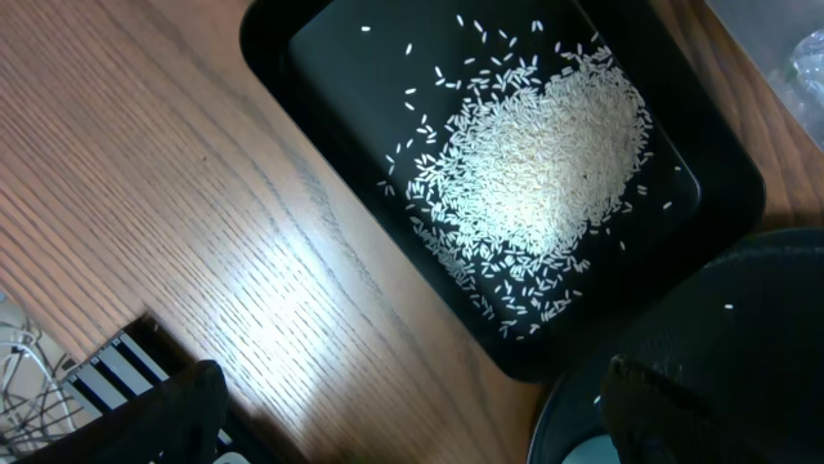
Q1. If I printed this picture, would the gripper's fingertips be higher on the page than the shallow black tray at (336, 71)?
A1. no

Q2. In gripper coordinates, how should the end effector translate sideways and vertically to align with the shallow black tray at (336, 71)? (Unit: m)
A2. 0.048 m left and 0.048 m up

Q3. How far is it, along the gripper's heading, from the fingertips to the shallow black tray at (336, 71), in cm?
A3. 20.3 cm

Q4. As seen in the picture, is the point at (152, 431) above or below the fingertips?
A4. below

